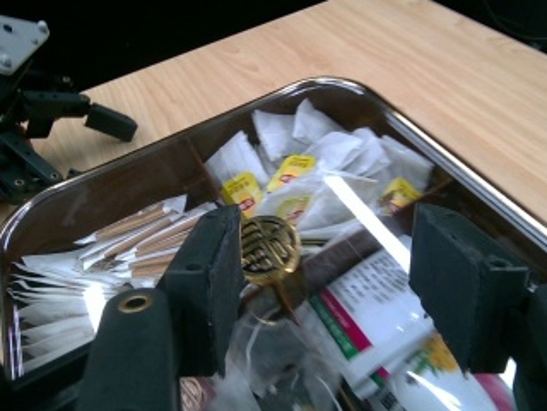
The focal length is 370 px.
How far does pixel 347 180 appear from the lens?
21.8cm

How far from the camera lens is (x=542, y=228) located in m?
0.175

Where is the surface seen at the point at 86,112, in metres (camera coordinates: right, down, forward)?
(-0.165, -0.082, 0.337)

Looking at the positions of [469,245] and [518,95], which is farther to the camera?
[518,95]

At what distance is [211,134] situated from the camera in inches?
10.24

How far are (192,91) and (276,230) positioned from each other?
274 millimetres

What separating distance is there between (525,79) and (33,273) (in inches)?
16.70

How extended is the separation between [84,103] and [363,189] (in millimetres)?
256

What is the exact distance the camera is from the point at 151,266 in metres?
0.210

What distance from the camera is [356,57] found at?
0.392 meters

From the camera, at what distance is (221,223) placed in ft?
0.309

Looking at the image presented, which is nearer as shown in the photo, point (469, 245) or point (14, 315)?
point (469, 245)

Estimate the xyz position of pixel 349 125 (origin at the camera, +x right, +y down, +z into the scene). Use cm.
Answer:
(5.8, -6.0, 27.9)

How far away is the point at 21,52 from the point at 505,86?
0.386 metres

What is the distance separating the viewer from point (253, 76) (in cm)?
39.4

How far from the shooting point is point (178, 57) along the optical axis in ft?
1.423
